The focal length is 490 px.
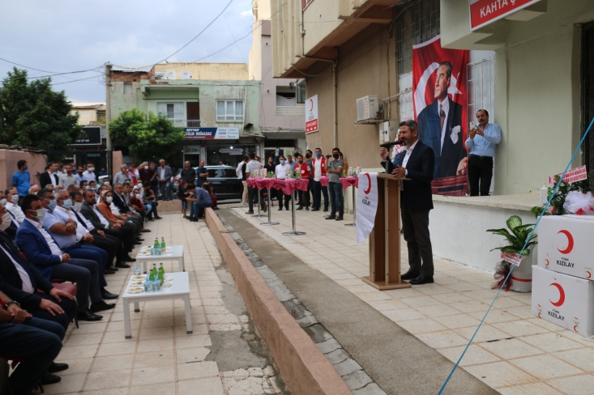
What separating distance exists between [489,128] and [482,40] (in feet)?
4.35

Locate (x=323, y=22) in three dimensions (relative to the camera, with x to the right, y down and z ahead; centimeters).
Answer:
(73, -478, 1336)

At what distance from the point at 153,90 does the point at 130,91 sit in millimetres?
1712

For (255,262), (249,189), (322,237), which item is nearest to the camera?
(255,262)

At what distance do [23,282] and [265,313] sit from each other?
2.10 meters

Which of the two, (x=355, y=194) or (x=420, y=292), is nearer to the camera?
(x=420, y=292)

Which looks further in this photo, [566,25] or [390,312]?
[566,25]

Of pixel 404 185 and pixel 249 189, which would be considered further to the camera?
pixel 249 189

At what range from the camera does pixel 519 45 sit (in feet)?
23.4

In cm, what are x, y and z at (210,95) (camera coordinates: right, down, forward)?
(-597, -700, 3374)

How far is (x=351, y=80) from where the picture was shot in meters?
14.2

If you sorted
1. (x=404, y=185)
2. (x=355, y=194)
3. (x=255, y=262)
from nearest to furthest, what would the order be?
1. (x=404, y=185)
2. (x=255, y=262)
3. (x=355, y=194)

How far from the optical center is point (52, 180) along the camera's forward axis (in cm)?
1522

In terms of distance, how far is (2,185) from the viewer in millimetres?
16960

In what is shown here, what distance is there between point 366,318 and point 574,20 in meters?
4.69

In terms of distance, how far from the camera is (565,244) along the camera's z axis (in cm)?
412

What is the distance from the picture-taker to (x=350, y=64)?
14.2 meters

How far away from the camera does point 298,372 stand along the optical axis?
11.4 ft

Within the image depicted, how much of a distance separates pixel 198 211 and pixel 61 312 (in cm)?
1180

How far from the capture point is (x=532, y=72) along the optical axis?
6.95 metres

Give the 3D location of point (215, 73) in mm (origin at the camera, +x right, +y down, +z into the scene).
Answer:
(-6960, -10577, 41673)

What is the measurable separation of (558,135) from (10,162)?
689 inches

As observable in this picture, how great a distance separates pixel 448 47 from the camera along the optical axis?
7582mm
